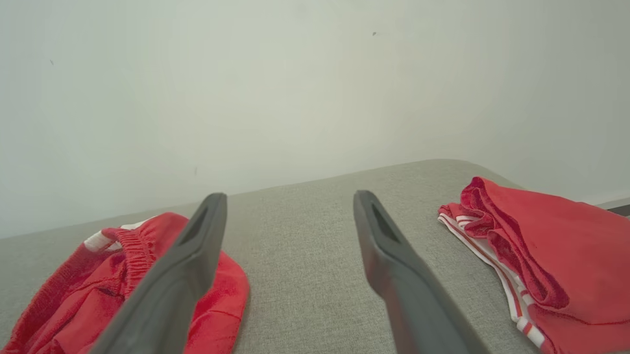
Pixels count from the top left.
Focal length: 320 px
Question: Could you estimate how far point (399, 19) is from the camera? Give it in cm. Leave out the unit.
Answer: 59.5

Question: Say which is nearer to the lens: point (163, 302) or point (237, 176).
Answer: point (163, 302)

Question: how far away is point (544, 248) from point (163, 302)
Give it in cm. Leave out the unit.
Answer: 27.9

Question: Depth-wise, which is further back, point (544, 248) or point (78, 142)?
Answer: point (78, 142)

Question: Estimate how far from the lens point (129, 176) is. Give it in cm. Leave out the unit.
Answer: 62.9

Question: Could you tell me how far apart point (236, 229) and point (237, 176) really are? Give it in cm. Leave out the unit.
Answer: 29.2

Question: Depth of point (236, 229) from the viewer? Give it in cm. Leave out the unit.
Answer: 38.6

